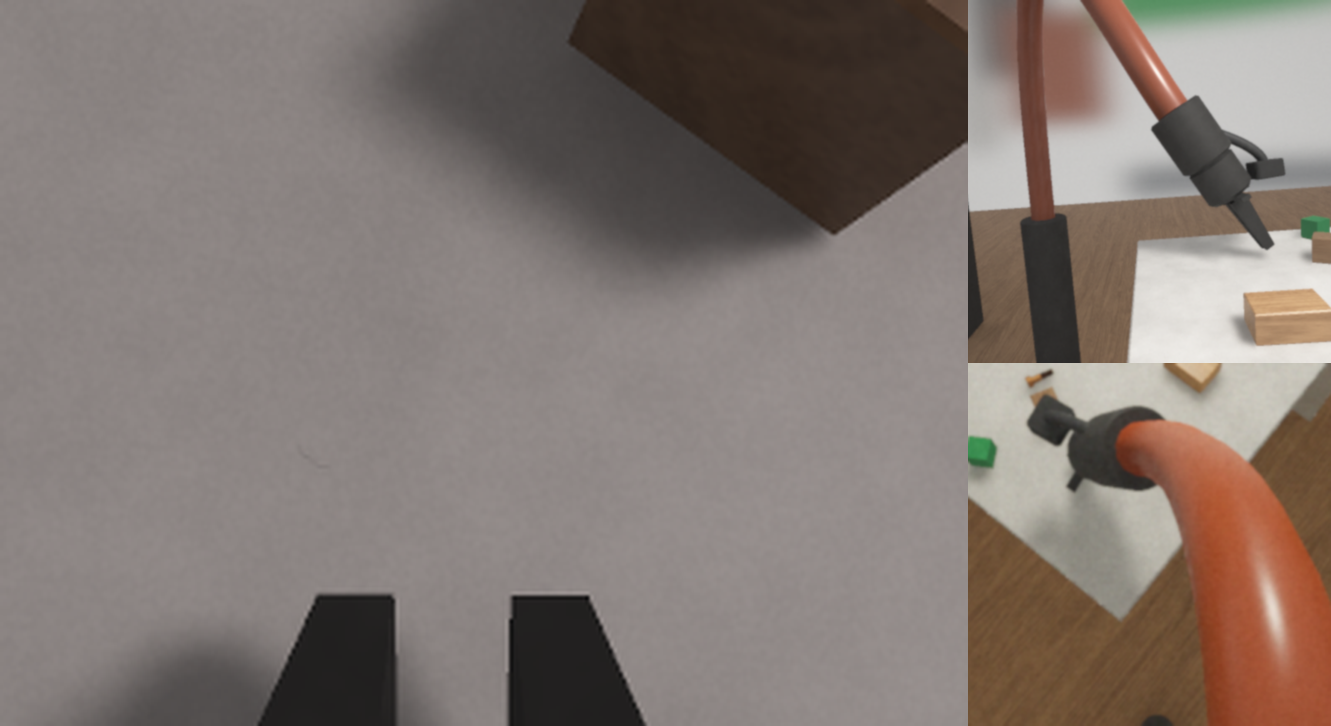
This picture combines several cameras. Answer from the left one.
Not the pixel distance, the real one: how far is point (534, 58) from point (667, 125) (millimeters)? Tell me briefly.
Best guess: 14 millimetres.
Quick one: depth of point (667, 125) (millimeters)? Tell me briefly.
About 114 millimetres.
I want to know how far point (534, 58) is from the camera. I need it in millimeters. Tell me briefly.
Depth: 113 millimetres.
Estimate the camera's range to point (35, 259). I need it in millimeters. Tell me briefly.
Approximately 102 millimetres.
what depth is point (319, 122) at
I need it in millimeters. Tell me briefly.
Depth: 109 millimetres.
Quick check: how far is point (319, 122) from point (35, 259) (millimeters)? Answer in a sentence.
It comes to 29 millimetres.
